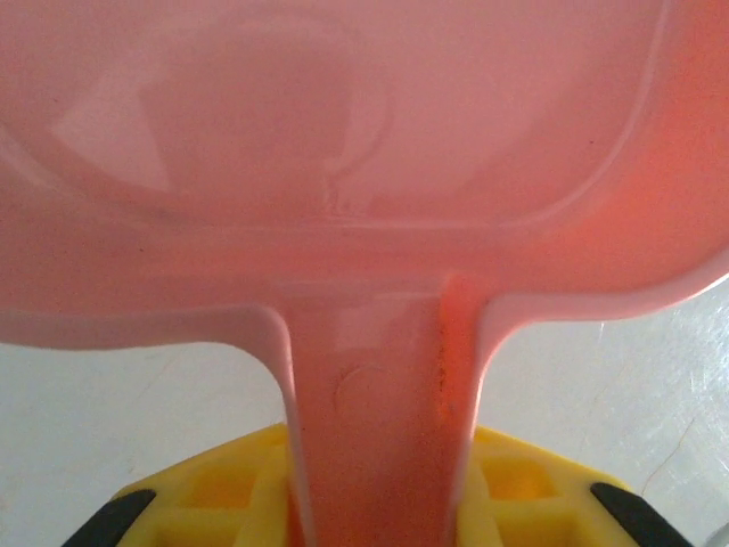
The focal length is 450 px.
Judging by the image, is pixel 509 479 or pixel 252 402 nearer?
pixel 509 479

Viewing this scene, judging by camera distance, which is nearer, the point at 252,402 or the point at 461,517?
the point at 461,517

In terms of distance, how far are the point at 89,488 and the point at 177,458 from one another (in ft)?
0.104

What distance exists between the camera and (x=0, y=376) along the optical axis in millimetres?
144

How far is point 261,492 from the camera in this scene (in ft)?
0.214

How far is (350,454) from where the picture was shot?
65mm

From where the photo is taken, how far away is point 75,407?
6.01 inches

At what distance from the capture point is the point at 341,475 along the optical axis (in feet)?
0.214

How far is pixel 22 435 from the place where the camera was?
0.495 ft

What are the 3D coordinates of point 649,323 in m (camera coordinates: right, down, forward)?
(0.130, 0.023, 0.202)

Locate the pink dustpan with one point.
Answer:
(342,171)

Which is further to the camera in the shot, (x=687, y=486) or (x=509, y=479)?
(x=687, y=486)

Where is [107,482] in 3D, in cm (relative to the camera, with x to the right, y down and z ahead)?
(-9.5, 7.7, 16.3)

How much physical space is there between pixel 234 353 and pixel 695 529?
0.915 feet

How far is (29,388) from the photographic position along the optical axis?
0.147 m

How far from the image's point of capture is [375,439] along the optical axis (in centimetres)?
6.5

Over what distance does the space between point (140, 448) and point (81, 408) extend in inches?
0.99

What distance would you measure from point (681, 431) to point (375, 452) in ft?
0.775
